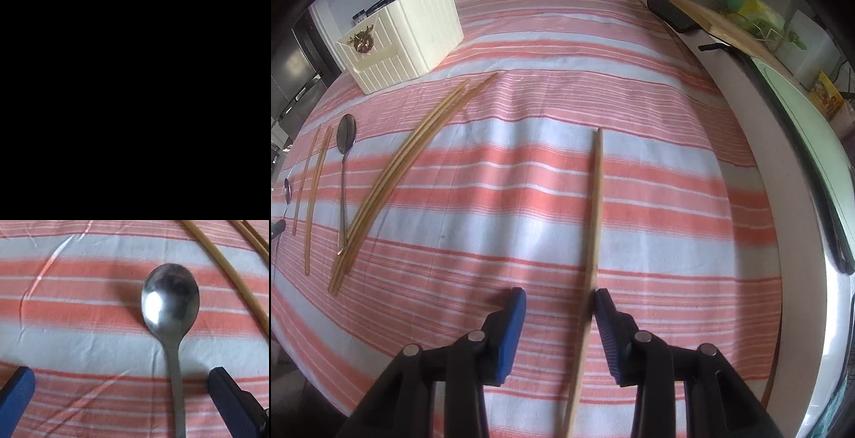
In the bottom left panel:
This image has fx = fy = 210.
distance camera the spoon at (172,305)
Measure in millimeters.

114 mm

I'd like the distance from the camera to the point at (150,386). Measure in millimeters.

111 mm

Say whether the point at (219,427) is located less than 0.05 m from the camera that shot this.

no

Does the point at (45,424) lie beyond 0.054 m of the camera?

yes

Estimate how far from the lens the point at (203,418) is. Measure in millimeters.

105 mm

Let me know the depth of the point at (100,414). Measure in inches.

4.1 in

